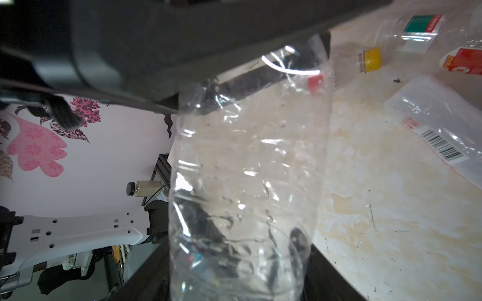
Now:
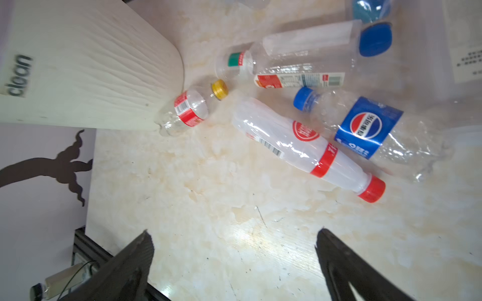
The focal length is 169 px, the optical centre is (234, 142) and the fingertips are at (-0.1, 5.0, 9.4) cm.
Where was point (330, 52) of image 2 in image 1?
out of view
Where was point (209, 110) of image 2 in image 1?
[338, 82]
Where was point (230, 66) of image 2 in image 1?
[407, 31]
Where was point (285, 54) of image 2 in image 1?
out of view
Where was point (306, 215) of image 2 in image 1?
[451, 242]
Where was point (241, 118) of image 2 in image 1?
[410, 100]
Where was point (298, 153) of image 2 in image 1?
out of view
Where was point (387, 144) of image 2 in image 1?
out of view
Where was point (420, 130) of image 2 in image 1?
out of view
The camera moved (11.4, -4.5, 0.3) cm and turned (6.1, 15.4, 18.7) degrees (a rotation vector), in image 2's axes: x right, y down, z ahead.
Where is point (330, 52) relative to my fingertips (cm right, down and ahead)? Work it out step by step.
Match in image 1: out of view, so can't triangulate
Depth by eye ~ 20.9 cm
Right of the camera ~ 11.9 cm
Down from the camera ~ -10.5 cm
Offset = (right, down, depth) - fingertips = (11.9, -10.5, 20.9) - (-0.1, 5.0, 9.4) = (12.0, -15.5, 11.5) cm
If I closed now, would that point be between the fingertips? no
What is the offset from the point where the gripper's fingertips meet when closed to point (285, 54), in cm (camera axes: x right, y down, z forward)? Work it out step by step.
Match in image 1: out of view, so can't triangulate
Depth by eye ~ 23.1 cm
Right of the camera ~ 7.0 cm
Down from the camera ~ -11.3 cm
Offset = (right, down, depth) - fingertips = (7.0, -11.3, 23.1) - (-0.1, 5.0, 9.4) = (7.1, -16.3, 13.7) cm
If I closed now, would that point be between the fingertips? no
